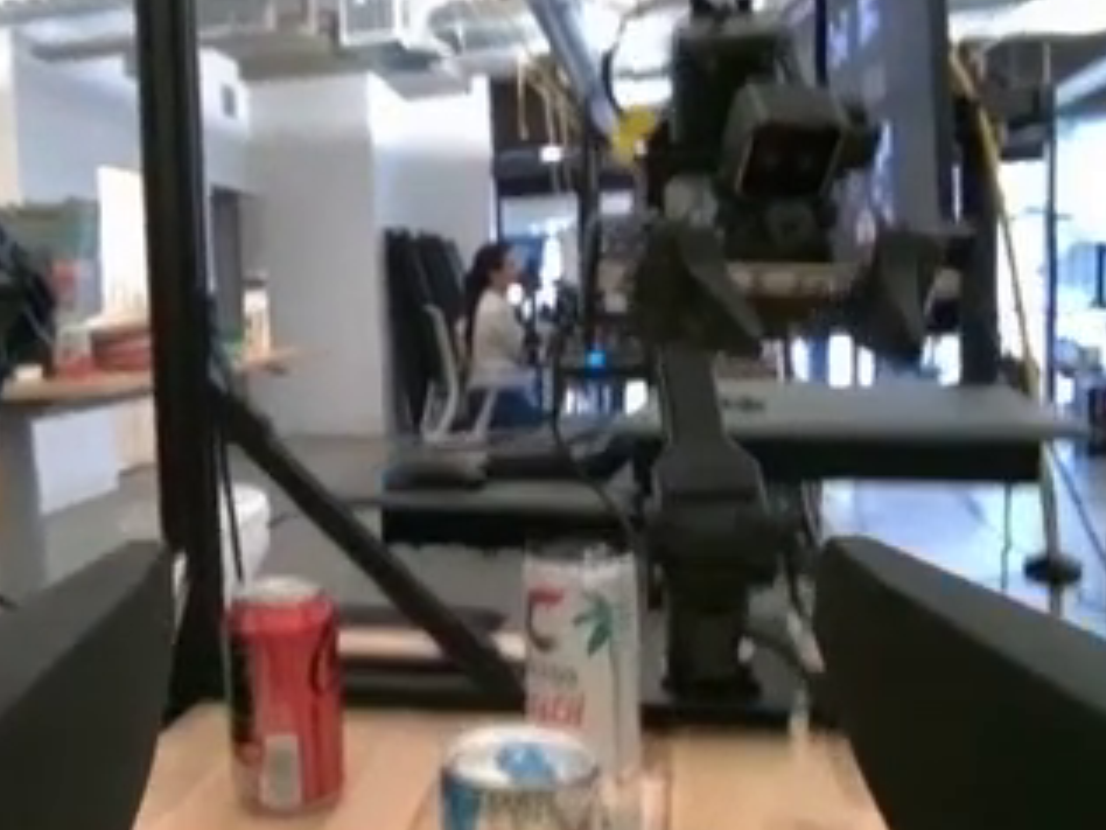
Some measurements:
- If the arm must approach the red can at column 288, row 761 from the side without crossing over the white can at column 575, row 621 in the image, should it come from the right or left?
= left
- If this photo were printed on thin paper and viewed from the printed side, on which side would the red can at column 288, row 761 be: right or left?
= left
